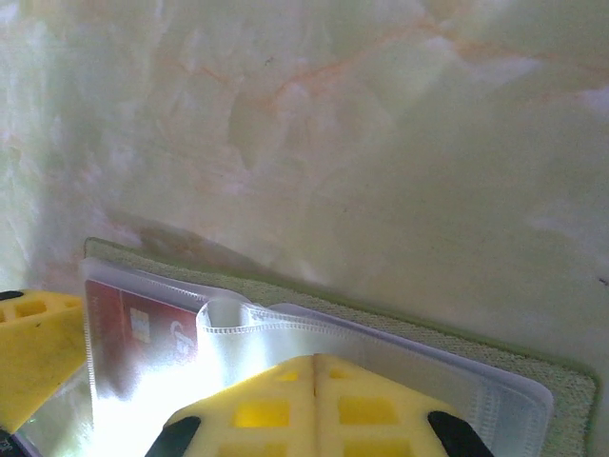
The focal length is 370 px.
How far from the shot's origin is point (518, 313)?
75mm

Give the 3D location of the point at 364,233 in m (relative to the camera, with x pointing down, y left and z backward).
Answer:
(0.001, -0.014, -0.091)

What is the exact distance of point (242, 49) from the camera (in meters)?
0.10

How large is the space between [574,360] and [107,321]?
13.8 centimetres

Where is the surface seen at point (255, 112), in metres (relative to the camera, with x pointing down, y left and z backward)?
(-0.032, 0.014, -0.102)

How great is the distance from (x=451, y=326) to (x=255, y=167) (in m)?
0.07

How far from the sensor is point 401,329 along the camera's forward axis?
8.8cm

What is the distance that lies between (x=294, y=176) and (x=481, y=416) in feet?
0.23

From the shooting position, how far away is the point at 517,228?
72 millimetres

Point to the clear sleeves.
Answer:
(381, 344)

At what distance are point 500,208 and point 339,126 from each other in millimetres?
40

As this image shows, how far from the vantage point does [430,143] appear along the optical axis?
3.09 inches

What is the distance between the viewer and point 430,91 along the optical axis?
77 millimetres

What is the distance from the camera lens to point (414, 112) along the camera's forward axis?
0.259 feet

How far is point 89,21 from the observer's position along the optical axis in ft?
0.45

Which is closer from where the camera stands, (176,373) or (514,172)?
(514,172)

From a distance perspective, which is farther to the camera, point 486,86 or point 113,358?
point 113,358

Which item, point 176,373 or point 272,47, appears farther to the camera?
point 176,373
